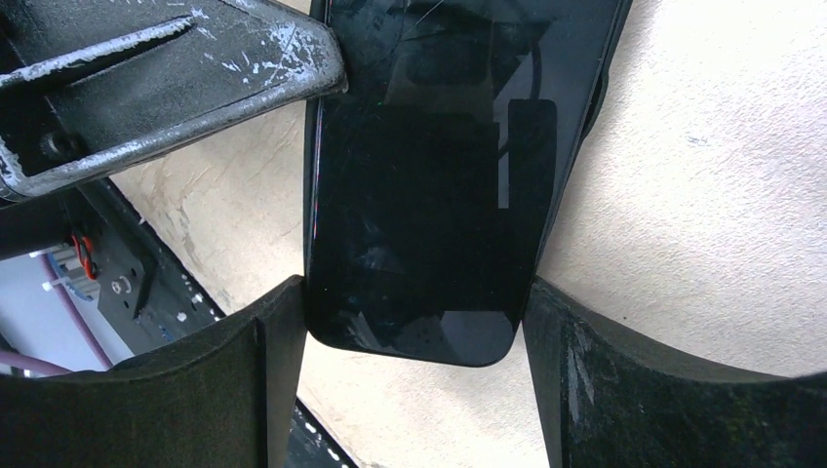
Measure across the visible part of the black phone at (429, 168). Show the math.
Real span ≈ 7.2 cm
Edge pixels: (308, 151), (562, 187)
Span in pixels = √((562 - 308)² + (187 - 151)²) = 257 px
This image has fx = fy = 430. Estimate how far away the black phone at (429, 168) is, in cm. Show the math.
Depth = focal length × real span / span in pixels = 430 × 7.2 / 257 = 12.0 cm
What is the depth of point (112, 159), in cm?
10.0
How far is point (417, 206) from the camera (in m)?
0.122
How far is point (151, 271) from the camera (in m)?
0.284
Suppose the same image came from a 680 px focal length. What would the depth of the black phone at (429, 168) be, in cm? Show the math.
Depth = focal length × real span / span in pixels = 680 × 7.2 / 257 = 19.1 cm
